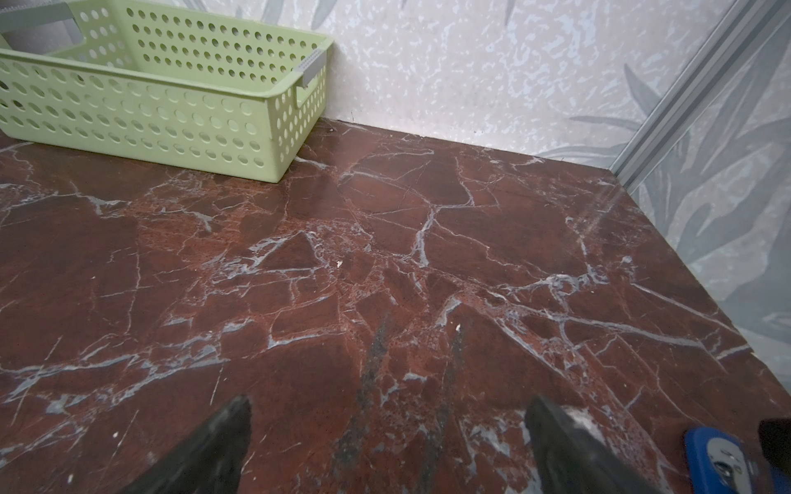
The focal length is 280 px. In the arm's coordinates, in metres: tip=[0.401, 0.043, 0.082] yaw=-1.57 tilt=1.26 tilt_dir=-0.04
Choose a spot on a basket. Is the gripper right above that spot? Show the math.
Basket: at (182, 88)
Spot straight below the gripper: (365, 459)
Gap right in the image: about -0.160 m
Gap up in the image: about 0.210 m
Image right, in the arm's axes = (cos(yaw), sin(yaw)) = (cos(-1.57), sin(-1.57)) = (0.001, -1.000)
Image up, in the arm's axes = (-sin(yaw), cos(yaw)) = (1.000, 0.001)
Move = gap right * image right + gap up * image up = -0.160 * (0.001, -1.000) + 0.210 * (1.000, 0.001) = (0.210, 0.160) m
New position = tip + move = (0.401, 0.043) + (0.210, 0.160) = (0.611, 0.203) m
Length of the move = sqrt(0.210^2 + 0.160^2) = 0.264 m
Lined up (within 0.02 m)? 0.264 >= 0.02, so no
